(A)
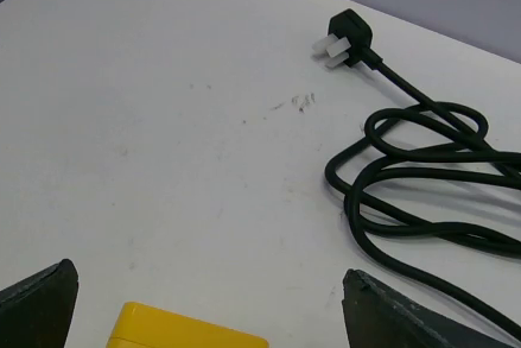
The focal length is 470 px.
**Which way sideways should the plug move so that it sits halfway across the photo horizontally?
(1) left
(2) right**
1

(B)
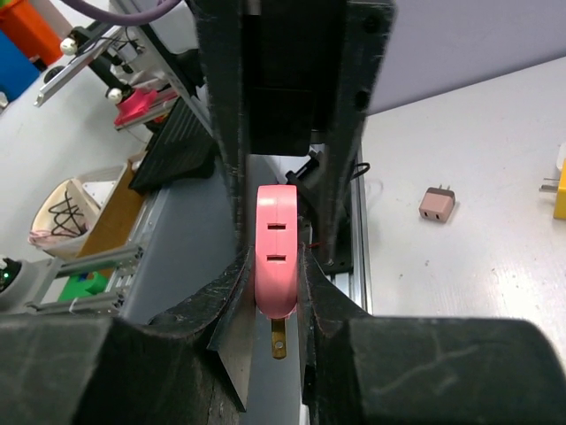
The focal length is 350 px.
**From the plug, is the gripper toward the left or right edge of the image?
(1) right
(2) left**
2

